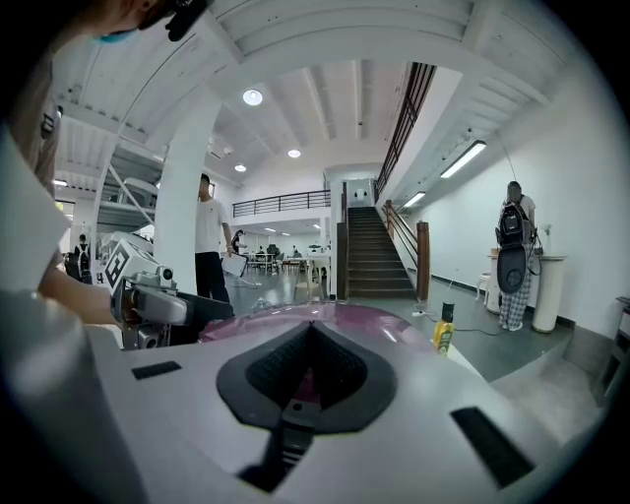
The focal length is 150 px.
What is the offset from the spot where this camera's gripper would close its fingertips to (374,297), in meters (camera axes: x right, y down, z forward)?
(1.058, 0.792, 2.326)

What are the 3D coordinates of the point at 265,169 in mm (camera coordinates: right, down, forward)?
(-2777, -4506, 7574)

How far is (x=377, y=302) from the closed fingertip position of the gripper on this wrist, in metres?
2.483

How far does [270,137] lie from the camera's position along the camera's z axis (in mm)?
5888

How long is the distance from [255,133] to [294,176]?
2.843 m

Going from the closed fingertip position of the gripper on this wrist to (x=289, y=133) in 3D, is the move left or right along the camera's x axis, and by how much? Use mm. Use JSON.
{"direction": "left", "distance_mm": 1125}

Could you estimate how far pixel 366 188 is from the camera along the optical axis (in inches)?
297.74

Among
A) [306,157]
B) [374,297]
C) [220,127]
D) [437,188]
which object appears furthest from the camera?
[306,157]

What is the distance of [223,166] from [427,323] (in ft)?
32.207

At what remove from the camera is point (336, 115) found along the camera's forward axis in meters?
4.886

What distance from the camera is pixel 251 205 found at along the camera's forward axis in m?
7.812

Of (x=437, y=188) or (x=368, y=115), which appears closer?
(x=437, y=188)

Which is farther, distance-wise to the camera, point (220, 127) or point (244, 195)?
point (244, 195)

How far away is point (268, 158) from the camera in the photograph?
24.475ft

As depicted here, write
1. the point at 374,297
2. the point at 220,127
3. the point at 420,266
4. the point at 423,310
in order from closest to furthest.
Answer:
1. the point at 423,310
2. the point at 420,266
3. the point at 374,297
4. the point at 220,127

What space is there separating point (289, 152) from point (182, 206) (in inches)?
241.87

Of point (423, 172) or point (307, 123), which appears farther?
point (307, 123)

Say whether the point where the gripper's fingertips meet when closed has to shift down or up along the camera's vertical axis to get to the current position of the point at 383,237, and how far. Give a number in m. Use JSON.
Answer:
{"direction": "up", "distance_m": 0.383}

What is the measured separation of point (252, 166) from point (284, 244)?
16.570ft

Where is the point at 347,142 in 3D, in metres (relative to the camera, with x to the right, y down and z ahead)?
(1.661, -5.345, 6.361)

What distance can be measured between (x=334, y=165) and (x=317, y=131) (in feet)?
5.972

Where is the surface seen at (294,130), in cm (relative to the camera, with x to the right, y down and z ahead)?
(-89.9, -543.9, 568.2)

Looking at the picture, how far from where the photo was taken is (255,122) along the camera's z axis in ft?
15.840

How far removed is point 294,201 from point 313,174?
1.658 meters

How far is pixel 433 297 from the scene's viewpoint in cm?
213.8

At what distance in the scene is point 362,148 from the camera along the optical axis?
6237 millimetres

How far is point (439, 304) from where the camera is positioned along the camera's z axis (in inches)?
71.42
